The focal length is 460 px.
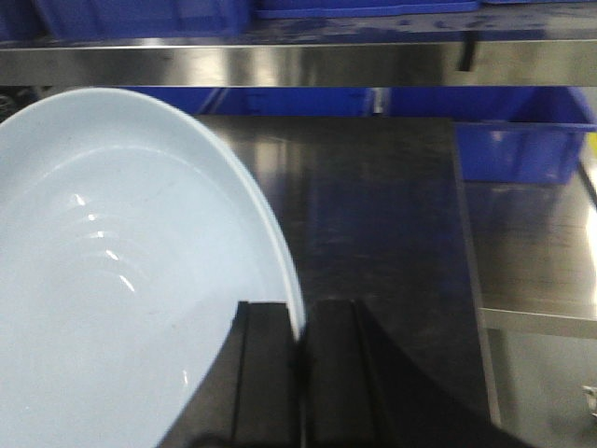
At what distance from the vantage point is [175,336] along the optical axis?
0.514ft

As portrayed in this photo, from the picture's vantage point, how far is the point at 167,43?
614 mm

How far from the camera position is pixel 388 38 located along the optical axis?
0.617 metres

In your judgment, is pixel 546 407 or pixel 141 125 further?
pixel 546 407

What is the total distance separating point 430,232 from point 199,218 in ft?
1.046

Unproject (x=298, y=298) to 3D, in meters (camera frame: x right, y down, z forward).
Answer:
(-0.001, 0.021, 0.110)

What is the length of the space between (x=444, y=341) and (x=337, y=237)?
0.455 ft

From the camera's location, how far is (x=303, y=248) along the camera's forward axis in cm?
43.5

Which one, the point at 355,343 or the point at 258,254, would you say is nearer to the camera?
the point at 355,343

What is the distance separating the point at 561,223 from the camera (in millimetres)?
984

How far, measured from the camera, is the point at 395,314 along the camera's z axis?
0.370 metres

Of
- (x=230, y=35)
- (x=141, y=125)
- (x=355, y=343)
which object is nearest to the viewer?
(x=355, y=343)

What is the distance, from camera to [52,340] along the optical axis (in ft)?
0.553

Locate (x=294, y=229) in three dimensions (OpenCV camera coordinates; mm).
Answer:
(-6, 21, 459)

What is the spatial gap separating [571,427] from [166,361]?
4.221 ft

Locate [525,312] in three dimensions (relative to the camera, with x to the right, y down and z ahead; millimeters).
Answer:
(393, 183, 830)

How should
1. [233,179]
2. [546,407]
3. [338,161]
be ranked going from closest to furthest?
1. [233,179]
2. [338,161]
3. [546,407]

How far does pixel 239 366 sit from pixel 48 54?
709mm

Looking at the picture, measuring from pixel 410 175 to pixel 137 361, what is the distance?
0.399 m

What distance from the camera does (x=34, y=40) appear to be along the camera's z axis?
0.692 m

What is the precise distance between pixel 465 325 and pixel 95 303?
279 millimetres

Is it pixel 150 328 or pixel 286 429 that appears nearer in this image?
pixel 286 429

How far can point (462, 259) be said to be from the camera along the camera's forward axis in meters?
0.408
